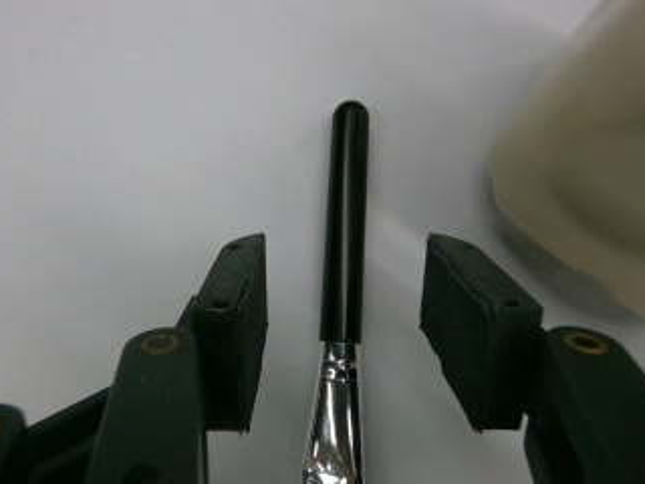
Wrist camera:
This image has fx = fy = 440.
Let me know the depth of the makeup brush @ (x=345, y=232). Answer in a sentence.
I'd estimate 0.107 m.
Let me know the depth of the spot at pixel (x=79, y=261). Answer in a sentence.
I'd estimate 0.128 m.
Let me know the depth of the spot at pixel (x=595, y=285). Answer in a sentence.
I'd estimate 0.137 m.
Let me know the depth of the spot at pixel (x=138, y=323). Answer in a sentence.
I'd estimate 0.125 m.
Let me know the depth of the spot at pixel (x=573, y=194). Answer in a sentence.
I'd estimate 0.105 m.
